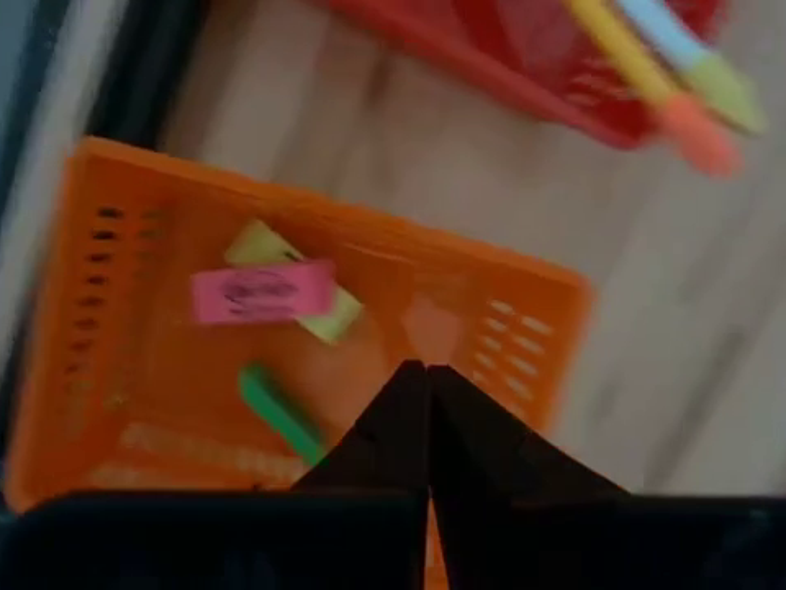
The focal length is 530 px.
Give me the direct distance from the small pink rubber eraser block seen at (x=256, y=294) to the green eraser seen at (x=262, y=395). (in m) Leave out the unit.
Answer: 0.039
